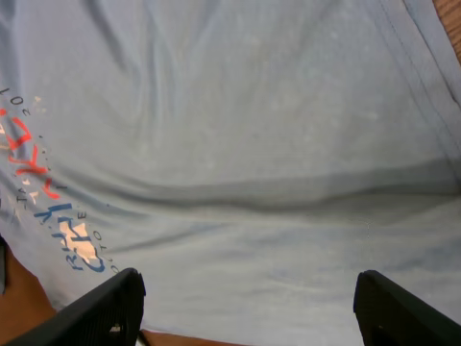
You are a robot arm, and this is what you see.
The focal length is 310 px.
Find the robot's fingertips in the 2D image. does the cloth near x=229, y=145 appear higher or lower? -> Higher.
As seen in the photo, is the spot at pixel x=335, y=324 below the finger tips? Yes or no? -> Yes.
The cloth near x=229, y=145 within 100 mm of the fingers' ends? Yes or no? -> No.
